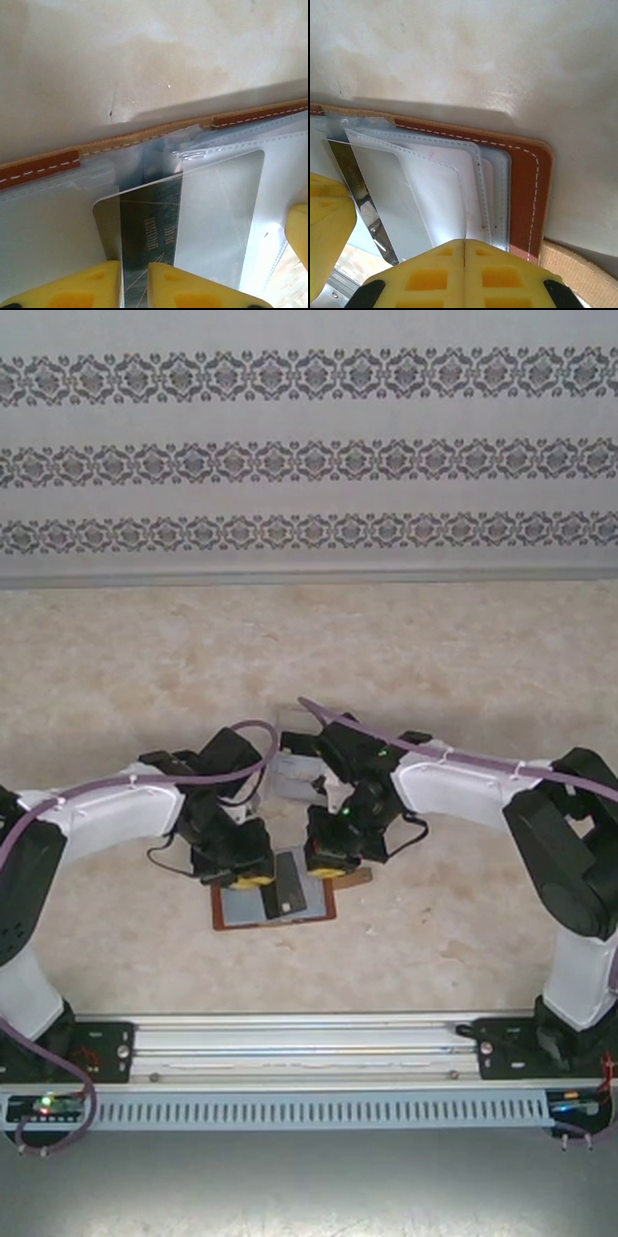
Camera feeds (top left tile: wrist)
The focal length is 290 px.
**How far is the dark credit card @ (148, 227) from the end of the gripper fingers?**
~19 millimetres

